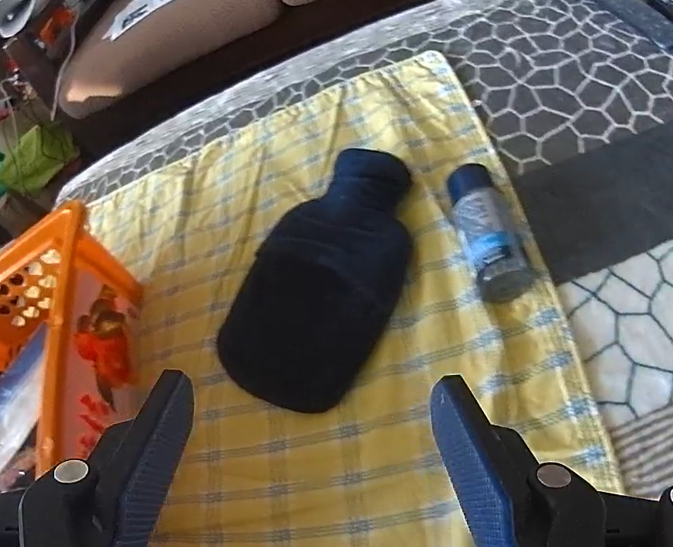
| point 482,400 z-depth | 9.6 inches. |
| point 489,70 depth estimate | 15.2 inches. |
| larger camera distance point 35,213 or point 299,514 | Point 35,213. |
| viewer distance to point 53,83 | 39.2 inches. |
